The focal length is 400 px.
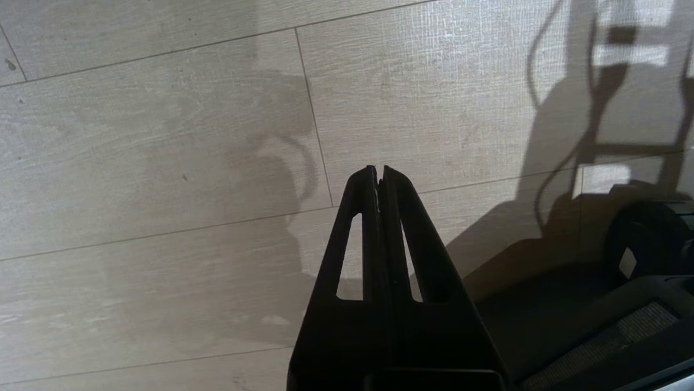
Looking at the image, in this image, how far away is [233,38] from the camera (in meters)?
0.399

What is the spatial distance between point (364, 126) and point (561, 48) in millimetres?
211

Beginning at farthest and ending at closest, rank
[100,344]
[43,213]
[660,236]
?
1. [100,344]
2. [43,213]
3. [660,236]

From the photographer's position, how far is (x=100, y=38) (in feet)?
1.312

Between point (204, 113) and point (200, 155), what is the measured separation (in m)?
0.048

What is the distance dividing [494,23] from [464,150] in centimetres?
13.0

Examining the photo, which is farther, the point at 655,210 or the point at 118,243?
the point at 118,243

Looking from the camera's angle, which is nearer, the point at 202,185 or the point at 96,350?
the point at 202,185

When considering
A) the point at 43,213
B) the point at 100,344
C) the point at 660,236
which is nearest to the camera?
the point at 660,236

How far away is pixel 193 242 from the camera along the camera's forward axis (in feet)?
1.621

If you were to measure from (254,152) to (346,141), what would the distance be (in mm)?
103

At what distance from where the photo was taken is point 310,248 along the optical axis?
19.59 inches

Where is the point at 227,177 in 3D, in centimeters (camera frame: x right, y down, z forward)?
(-13.6, -2.1, 45.9)

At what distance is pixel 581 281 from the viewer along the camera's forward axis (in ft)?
1.602

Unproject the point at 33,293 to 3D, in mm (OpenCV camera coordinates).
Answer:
(-416, 131, 528)

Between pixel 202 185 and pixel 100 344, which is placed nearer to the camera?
pixel 202 185

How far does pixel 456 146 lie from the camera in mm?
444

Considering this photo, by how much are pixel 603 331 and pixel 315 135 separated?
1.026ft

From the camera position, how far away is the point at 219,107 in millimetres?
427

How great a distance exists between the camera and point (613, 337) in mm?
290

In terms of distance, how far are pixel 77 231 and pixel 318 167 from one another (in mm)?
310

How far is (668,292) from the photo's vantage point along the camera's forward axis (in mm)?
293

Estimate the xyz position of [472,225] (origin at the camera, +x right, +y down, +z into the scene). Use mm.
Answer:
(150, 35, 484)
